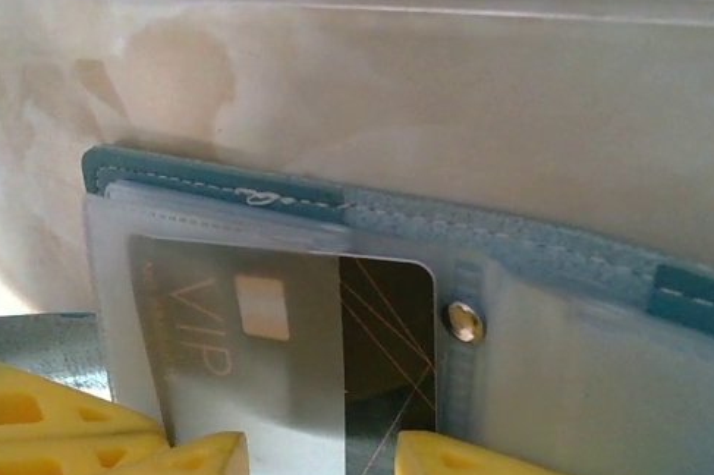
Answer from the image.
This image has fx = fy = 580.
Which direction must the pale card seen at column 220, row 324 be moved, horizontally, to be centred in the photograph? Answer: Right.
What horizontal direction, left or right, takes the dark card seen at column 387, row 339 to the pale card seen at column 220, row 324 in this picture? Answer: Left.
Which horizontal direction in the frame leads the round metal snap seen at column 461, row 320 to the pale card seen at column 220, row 324? Answer: Left.
